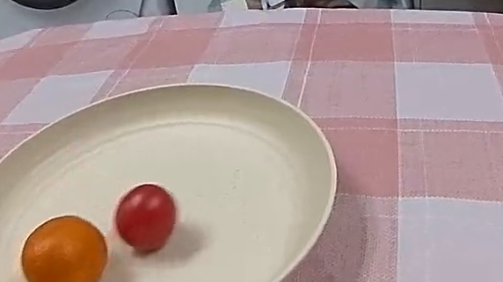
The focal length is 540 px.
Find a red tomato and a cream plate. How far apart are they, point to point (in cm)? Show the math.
Red tomato: pixel (147, 212), depth ≈ 24.2 cm
Cream plate: pixel (244, 164), depth ≈ 29.5 cm
Gap across the image ≈ 5.2 cm
Depth gap = 29.5 − 24.2 = 5.3 cm
Total distance = √(gap across the image² + depth gap²) = √(5.2² + 5.3²) = 7.4 cm
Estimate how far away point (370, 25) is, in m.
0.42
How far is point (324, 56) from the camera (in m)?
0.39
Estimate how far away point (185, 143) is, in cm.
31.8
